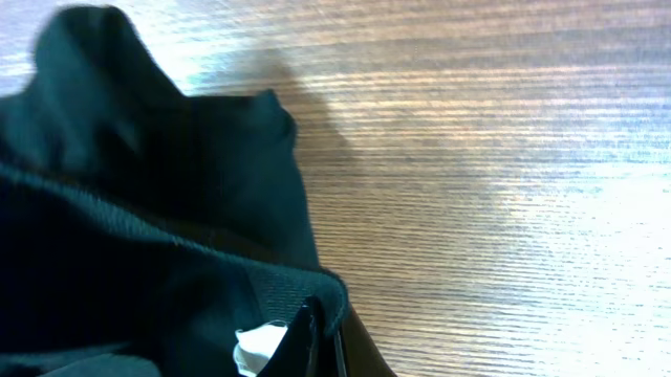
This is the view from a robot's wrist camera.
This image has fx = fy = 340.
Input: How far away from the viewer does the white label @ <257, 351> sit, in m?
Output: 0.141
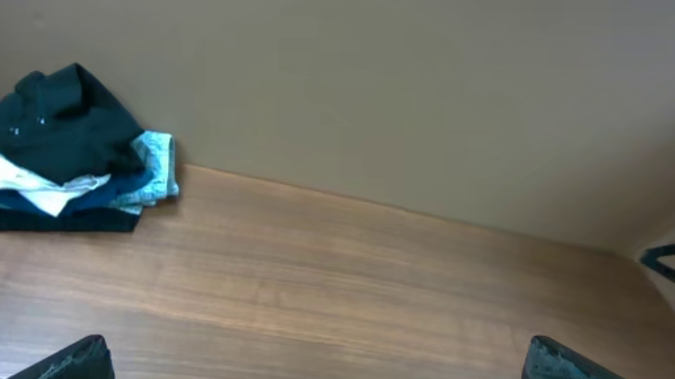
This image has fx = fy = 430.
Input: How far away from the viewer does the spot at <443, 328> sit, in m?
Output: 0.751
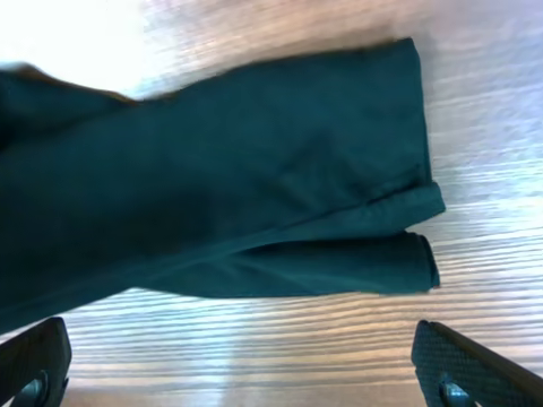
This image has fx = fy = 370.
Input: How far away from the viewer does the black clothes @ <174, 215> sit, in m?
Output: 0.242
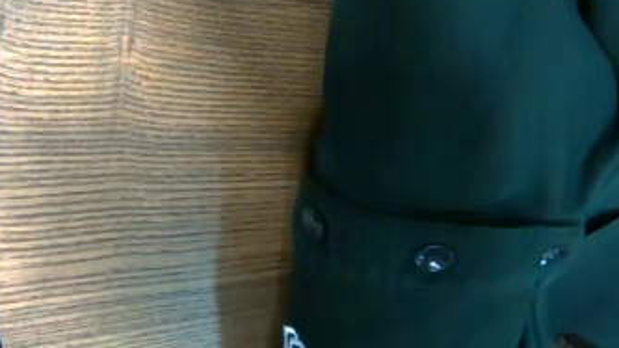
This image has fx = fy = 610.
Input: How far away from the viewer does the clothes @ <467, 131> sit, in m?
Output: 0.172
